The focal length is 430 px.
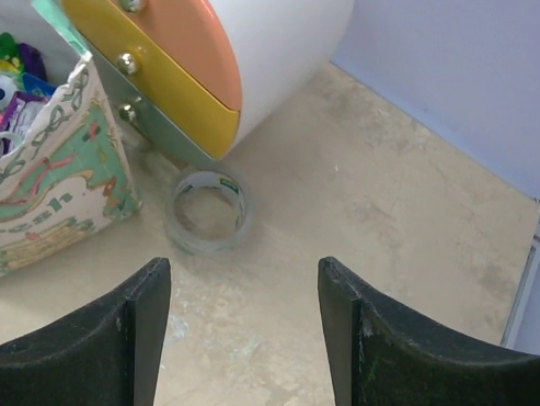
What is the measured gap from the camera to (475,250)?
0.579 metres

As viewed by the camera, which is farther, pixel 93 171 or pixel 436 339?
pixel 93 171

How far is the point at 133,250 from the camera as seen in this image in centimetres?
45.9

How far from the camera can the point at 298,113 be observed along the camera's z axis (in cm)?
58.2

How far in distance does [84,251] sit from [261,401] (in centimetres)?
24.3

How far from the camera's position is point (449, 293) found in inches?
21.47

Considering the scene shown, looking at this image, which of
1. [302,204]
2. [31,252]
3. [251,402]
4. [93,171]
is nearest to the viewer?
[93,171]

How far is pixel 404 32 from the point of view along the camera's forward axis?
0.557 metres

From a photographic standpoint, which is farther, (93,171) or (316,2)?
(316,2)

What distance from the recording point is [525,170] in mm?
625

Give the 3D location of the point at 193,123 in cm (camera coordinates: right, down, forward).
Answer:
(-7.1, -7.3, 39.5)

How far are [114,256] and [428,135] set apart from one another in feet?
1.503

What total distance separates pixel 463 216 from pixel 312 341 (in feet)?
0.919

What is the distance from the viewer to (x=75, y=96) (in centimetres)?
23.8

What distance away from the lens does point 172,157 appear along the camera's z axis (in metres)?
0.507

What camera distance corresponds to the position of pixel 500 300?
1.844 feet

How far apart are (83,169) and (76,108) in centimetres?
6.6

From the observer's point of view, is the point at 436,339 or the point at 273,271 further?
the point at 273,271

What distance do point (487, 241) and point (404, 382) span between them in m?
0.587

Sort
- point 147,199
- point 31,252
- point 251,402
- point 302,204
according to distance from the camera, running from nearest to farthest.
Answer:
point 31,252 < point 251,402 < point 147,199 < point 302,204

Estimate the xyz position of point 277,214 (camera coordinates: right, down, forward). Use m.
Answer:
(0.009, 0.014, 0.521)

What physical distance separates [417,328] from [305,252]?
0.428 m

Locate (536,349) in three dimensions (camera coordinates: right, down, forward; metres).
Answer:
(0.334, 0.184, 0.546)
